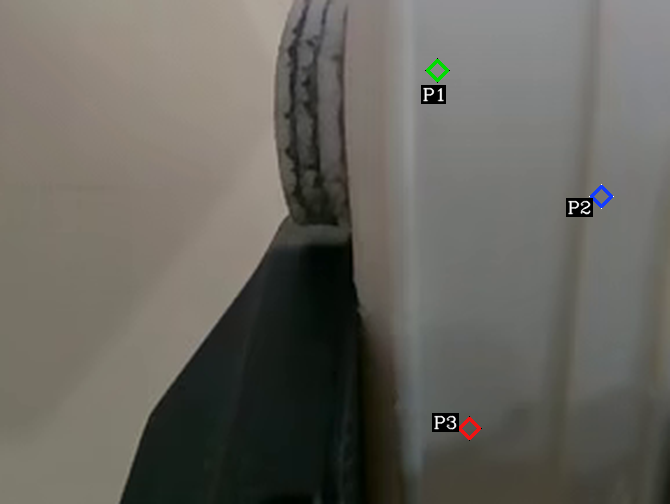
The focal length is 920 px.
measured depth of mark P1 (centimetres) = 6.1
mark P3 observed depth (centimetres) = 6.8
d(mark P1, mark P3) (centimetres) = 2.6
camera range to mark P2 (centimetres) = 6.1
